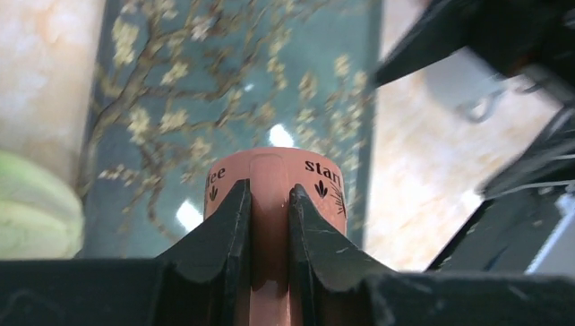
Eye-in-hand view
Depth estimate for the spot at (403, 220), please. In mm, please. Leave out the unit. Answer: 503
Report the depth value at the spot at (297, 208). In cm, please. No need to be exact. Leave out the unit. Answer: 11
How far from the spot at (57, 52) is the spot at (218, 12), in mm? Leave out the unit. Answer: 161
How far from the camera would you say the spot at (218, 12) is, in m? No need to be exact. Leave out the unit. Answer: 0.40
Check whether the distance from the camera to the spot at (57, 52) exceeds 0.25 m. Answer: Yes
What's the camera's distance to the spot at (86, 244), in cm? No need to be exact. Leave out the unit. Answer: 35
